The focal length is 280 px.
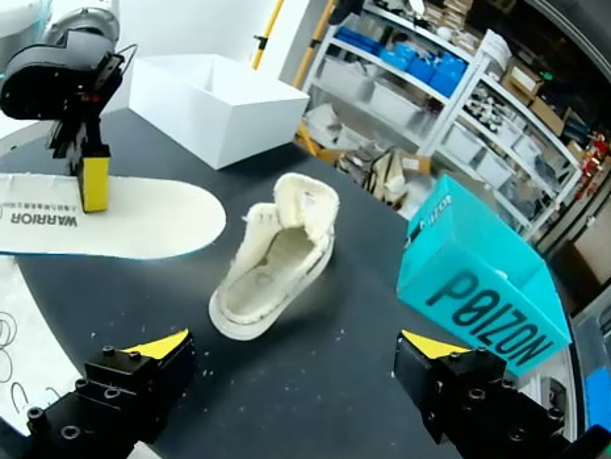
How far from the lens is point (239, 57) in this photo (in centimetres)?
176.4

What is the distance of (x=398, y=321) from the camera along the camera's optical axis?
423mm

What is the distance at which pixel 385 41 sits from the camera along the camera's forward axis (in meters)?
1.966

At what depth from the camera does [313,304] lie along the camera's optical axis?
38.7 cm

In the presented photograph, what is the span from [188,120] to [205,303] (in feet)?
1.259

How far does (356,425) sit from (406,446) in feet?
0.283

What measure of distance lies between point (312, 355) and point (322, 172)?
46.5cm

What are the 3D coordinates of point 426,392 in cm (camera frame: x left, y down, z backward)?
(-4.3, 5.7, -7.9)

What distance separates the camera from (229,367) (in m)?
0.277

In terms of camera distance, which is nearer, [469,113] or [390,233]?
[390,233]

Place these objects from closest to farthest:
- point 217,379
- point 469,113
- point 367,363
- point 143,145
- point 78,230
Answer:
point 78,230 → point 217,379 → point 367,363 → point 143,145 → point 469,113

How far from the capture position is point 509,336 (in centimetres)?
39.1

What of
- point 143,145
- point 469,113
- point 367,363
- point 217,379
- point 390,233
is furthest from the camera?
point 469,113

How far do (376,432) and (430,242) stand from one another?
31.4 centimetres

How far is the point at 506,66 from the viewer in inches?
57.01

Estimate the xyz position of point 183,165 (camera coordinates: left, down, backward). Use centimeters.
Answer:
(23.9, -12.9, -49.9)

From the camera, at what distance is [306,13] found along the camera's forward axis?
176.5 centimetres

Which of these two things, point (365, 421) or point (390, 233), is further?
point (390, 233)

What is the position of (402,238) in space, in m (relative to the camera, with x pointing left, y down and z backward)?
(-0.222, 0.020, -0.607)

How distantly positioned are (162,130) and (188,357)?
61.8cm

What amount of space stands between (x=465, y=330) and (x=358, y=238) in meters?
0.281

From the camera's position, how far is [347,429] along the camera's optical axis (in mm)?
267
